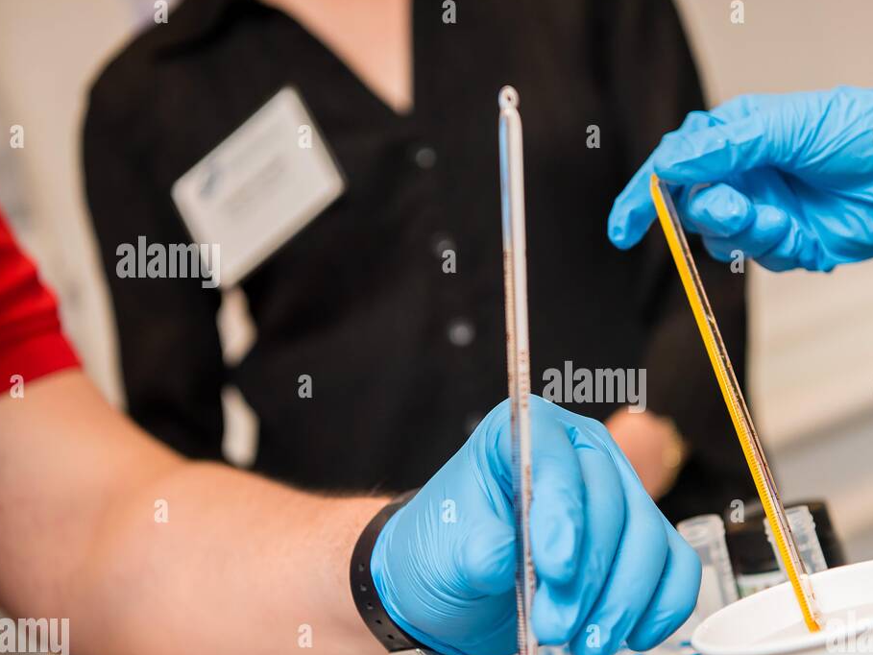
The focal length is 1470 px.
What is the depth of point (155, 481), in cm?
73.6
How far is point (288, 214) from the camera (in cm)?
89.6
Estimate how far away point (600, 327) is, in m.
0.92
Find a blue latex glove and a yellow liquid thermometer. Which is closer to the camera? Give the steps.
Blue latex glove: pixel (832, 170), depth ≈ 64.4 cm
Yellow liquid thermometer: pixel (733, 401), depth ≈ 50.5 cm
Depths: 50.5 < 64.4
Closer to the camera: yellow liquid thermometer
